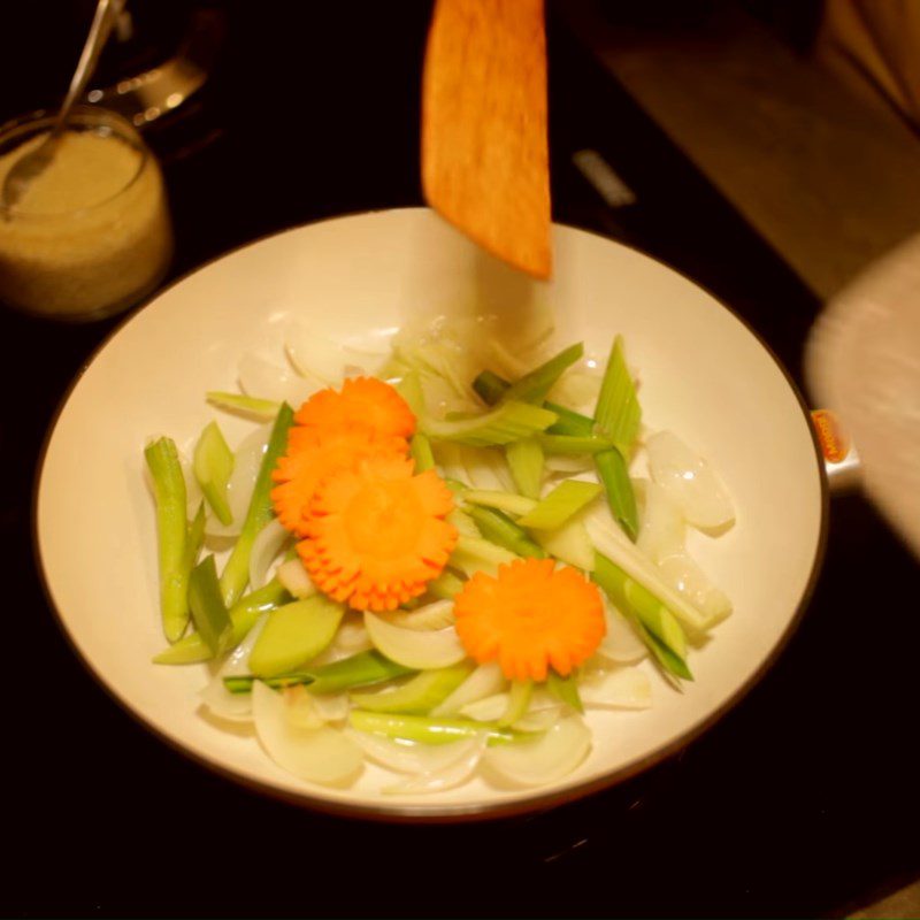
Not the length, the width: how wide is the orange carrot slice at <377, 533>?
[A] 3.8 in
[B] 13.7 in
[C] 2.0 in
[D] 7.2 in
C
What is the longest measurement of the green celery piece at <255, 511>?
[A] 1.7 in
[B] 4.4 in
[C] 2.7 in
C
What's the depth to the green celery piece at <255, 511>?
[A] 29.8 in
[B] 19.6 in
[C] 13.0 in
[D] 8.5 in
B
